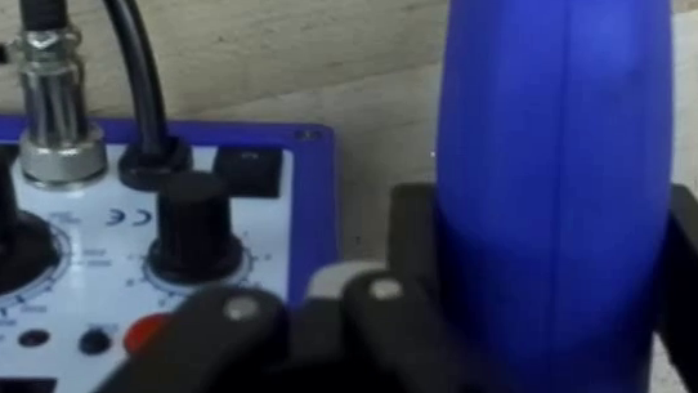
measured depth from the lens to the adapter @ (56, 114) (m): 0.193
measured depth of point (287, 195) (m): 0.200
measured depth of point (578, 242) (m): 0.140
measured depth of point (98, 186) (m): 0.201
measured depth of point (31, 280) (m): 0.175
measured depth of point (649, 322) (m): 0.150
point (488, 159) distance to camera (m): 0.141
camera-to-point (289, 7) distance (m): 0.222
